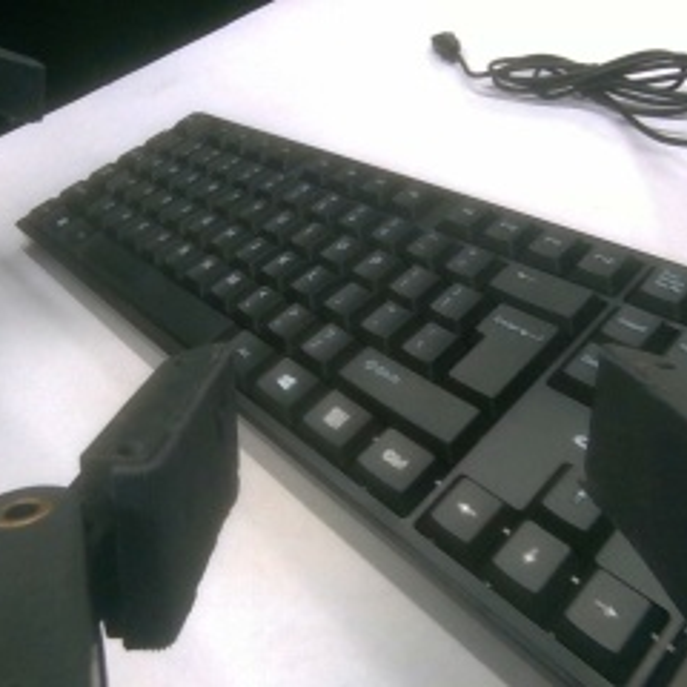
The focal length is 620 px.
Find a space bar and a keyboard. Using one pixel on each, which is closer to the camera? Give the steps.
Space bar: pixel (187, 322), depth ~ 23.4 cm
Keyboard: pixel (413, 307), depth ~ 21.1 cm
Comparison: 21.1 < 23.4
Closer: keyboard
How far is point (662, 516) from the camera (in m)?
0.080
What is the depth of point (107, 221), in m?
0.303
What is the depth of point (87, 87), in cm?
57.7
